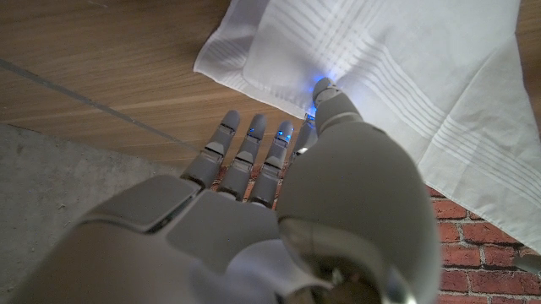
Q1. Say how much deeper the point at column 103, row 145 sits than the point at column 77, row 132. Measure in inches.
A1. 3.6 inches

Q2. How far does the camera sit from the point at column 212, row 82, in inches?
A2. 9.3 inches

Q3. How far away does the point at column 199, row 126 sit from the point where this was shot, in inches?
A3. 14.5 inches

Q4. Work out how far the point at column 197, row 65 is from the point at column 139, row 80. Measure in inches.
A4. 3.3 inches

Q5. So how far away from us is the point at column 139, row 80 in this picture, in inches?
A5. 9.0 inches

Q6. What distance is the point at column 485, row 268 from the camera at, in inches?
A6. 23.1 inches

